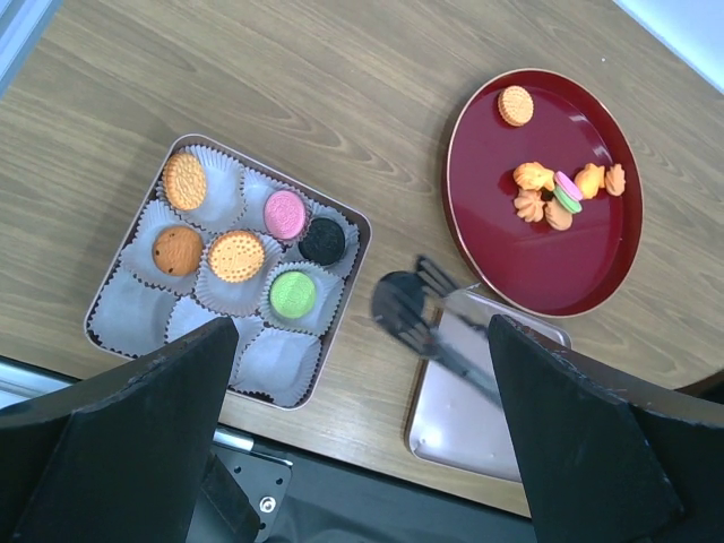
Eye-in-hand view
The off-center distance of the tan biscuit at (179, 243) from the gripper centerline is 159 mm to the left.
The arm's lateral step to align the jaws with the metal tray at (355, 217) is 7 mm to the left.
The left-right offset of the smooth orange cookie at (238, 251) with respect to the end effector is 108 mm to the left.
